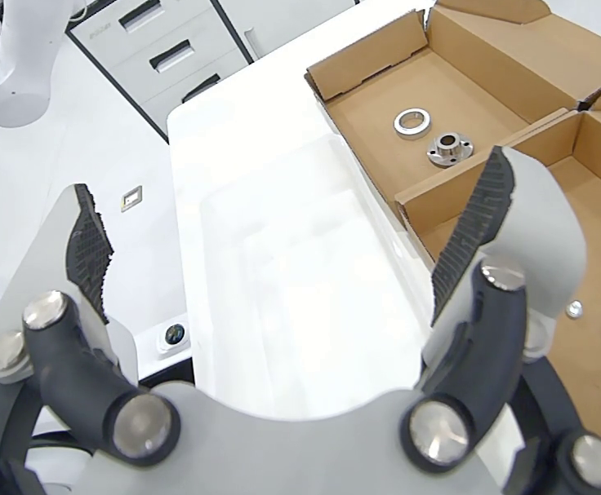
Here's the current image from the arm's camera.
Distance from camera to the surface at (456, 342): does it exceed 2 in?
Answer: yes
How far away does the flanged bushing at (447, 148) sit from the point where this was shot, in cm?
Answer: 47.8 cm
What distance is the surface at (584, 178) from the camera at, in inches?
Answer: 16.3 in
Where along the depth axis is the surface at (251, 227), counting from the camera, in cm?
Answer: 56.8 cm
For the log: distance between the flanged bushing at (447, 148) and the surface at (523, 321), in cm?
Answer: 44.5 cm
